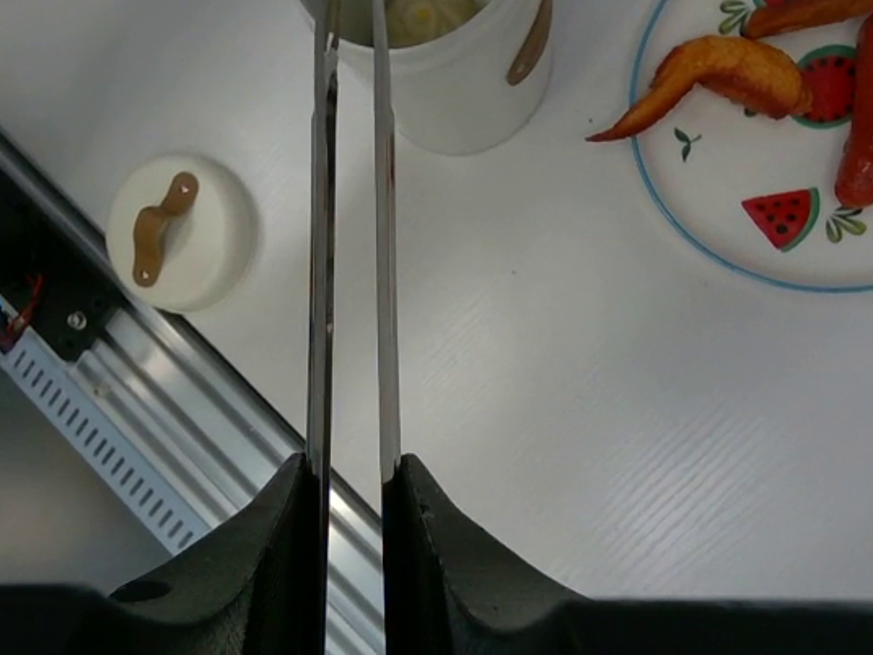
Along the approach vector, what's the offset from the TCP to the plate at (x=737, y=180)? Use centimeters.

22.1 centimeters

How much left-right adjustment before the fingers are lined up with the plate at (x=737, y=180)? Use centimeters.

right: 20.4 centimeters

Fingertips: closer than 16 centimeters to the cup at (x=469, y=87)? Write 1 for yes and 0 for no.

0

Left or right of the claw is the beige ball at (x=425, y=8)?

right

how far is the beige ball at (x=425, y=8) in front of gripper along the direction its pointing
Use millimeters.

295 millimeters

